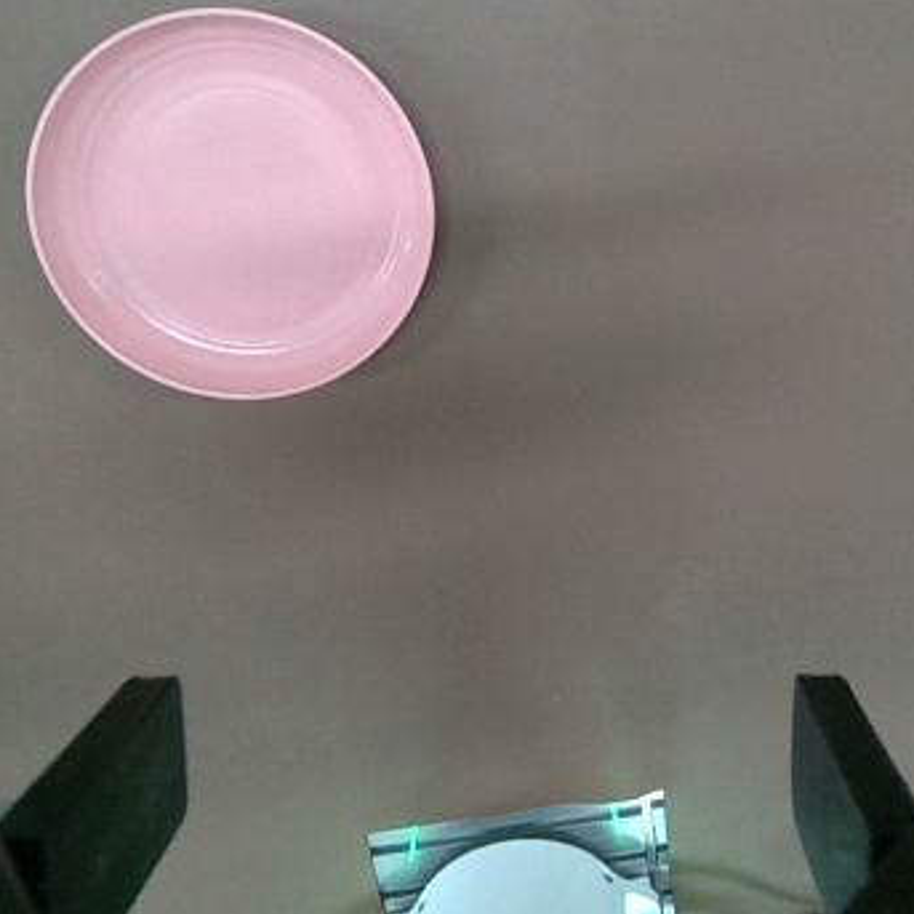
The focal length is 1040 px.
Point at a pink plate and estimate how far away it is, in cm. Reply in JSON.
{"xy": [233, 209], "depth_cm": 53.4}
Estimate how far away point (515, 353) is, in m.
0.573
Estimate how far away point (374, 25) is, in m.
0.514
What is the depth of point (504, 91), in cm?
52.9
